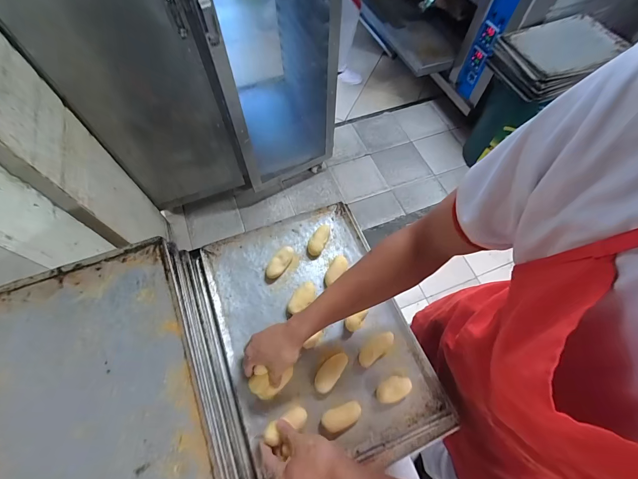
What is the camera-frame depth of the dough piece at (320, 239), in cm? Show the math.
Edge pixels: (328, 224), (309, 256)
Real size parallel to the image plane ≈ 7.9 cm
Apparent size = √((328 - 309)² + (256 - 224)²) = 37 px
Focal length ≈ 300 px
Distance = focal length · real size / apparent size = 300 · 7.9 / 37 = 64.1 cm
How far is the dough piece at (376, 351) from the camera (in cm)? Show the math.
Edge pixels: (358, 361), (393, 333)
Real size parallel to the image plane ≈ 8.2 cm
Apparent size = √((393 - 358)² + (361 - 333)²) = 45 px
Distance = focal length · real size / apparent size = 300 · 8.2 / 45 = 54.7 cm
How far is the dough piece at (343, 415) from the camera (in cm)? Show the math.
Edge pixels: (321, 425), (361, 409)
Real size parallel to the image plane ≈ 7.2 cm
Apparent size = √((361 - 321)² + (425 - 409)²) = 43 px
Distance = focal length · real size / apparent size = 300 · 7.2 / 43 = 50.2 cm
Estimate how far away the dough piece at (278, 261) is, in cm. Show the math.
Edge pixels: (292, 247), (266, 278)
Real size parallel to the image plane ≈ 8.2 cm
Apparent size = √((292 - 266)² + (278 - 247)²) = 40 px
Distance = focal length · real size / apparent size = 300 · 8.2 / 40 = 61.5 cm
